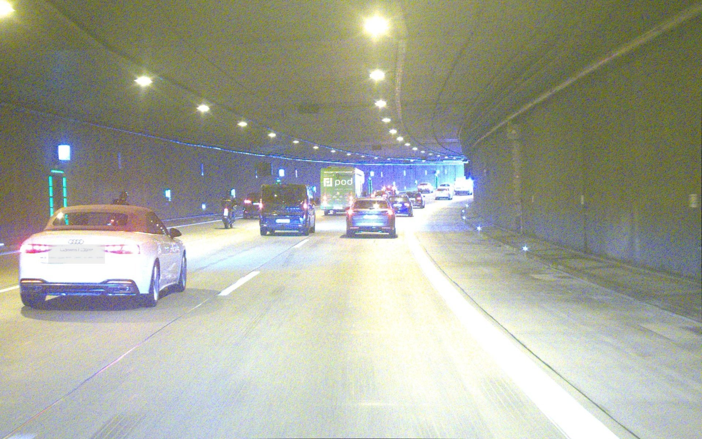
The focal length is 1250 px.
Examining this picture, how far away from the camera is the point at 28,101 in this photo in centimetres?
3948

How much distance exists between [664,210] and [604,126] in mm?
5829

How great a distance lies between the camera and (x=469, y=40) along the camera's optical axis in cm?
2919

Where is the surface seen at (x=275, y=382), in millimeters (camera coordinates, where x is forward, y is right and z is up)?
(10550, -618, -1398)

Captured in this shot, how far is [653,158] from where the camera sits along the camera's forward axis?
22.6m

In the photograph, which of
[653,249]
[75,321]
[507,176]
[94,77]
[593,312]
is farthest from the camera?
[507,176]

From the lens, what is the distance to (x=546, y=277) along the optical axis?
2470 cm

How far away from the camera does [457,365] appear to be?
11624 millimetres

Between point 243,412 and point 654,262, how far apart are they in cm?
1512

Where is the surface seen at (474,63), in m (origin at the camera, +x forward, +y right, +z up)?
(34.81, 3.48, 4.17)

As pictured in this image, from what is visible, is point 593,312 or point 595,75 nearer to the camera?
point 593,312

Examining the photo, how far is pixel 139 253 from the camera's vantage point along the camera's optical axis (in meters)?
15.7

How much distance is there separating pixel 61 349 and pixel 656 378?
5740 millimetres

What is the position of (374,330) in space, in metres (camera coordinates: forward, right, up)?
(14.65, 0.30, -1.34)

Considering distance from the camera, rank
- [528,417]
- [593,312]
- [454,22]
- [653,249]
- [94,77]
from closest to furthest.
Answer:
[528,417]
[593,312]
[653,249]
[454,22]
[94,77]

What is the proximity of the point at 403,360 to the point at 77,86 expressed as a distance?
93.0ft

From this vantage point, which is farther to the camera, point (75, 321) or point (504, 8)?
point (504, 8)

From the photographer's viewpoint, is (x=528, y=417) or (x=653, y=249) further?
(x=653, y=249)

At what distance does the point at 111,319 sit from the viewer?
15.7 m

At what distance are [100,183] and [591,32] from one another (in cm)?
2806

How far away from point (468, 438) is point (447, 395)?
1706 millimetres

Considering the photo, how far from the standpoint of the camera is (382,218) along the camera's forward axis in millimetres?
44257

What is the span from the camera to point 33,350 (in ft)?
40.6
